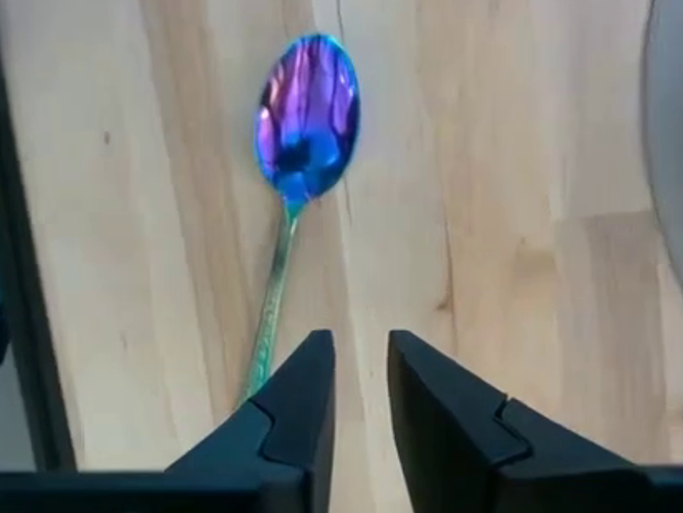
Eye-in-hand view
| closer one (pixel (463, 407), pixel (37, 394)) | pixel (463, 407) |
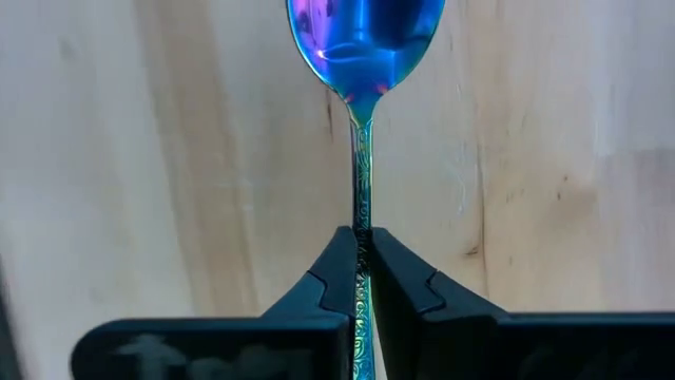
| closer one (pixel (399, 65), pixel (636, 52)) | pixel (399, 65) |
